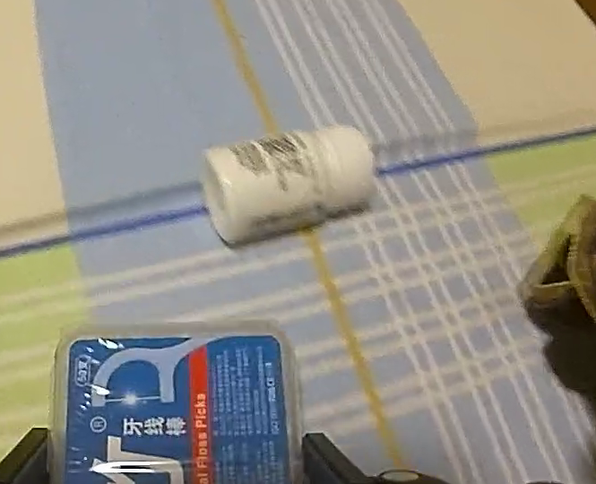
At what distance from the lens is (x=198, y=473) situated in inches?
5.04

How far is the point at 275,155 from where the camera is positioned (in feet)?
0.621

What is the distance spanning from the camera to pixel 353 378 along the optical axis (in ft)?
0.608

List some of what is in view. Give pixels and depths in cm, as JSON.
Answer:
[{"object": "blue floss-pick box", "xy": [173, 473], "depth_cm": 12.7}, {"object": "white pill bottle", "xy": [288, 182], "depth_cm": 18.8}]

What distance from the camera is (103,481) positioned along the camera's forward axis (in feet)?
0.407

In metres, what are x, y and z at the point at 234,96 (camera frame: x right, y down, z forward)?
(-0.021, -0.050, 0.227)

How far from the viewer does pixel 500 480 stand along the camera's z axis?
17.7 cm

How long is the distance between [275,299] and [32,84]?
0.113m

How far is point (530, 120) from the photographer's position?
0.250 metres

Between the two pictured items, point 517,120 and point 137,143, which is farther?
point 517,120

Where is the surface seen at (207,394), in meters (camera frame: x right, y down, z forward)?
(-0.019, 0.032, 0.137)

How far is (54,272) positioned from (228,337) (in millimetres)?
68

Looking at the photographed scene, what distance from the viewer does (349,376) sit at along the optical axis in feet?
0.607

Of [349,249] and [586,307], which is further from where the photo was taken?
[349,249]

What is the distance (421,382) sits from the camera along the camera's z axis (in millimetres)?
188

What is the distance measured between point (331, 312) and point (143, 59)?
11.2 cm

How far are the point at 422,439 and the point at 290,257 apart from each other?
0.066 meters

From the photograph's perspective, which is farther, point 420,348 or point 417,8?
point 417,8
